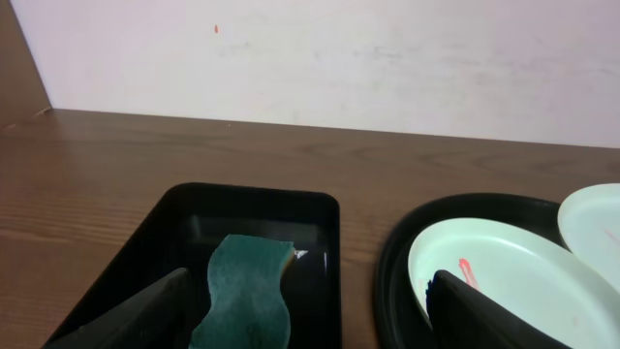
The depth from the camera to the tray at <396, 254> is 31.8 cm.
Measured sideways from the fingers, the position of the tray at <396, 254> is 8.6 cm to the right.
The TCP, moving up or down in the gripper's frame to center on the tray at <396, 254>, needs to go 14.0 cm down.
